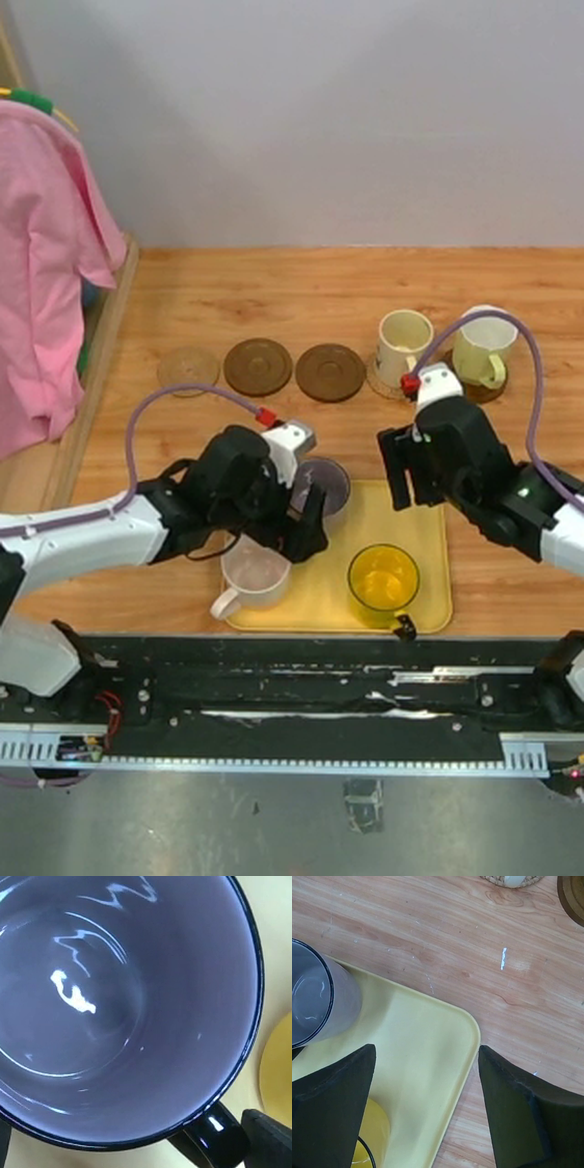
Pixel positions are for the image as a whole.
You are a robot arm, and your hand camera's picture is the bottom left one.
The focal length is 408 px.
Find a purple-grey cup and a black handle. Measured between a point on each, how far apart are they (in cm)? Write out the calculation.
Purple-grey cup: pixel (88, 965), depth ~ 15.9 cm
Black handle: pixel (211, 1140), depth ~ 12.6 cm
Offset across the image ~ 7.4 cm
Depth offset = 15.9 - 12.6 = 3.3 cm
Total distance = sqrt(offset across the image**2 + depth offset**2) = sqrt(7.4**2 + 3.3**2) = 8.1 cm
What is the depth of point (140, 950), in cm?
14.8
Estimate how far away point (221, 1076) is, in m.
0.113
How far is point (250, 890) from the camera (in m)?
0.209
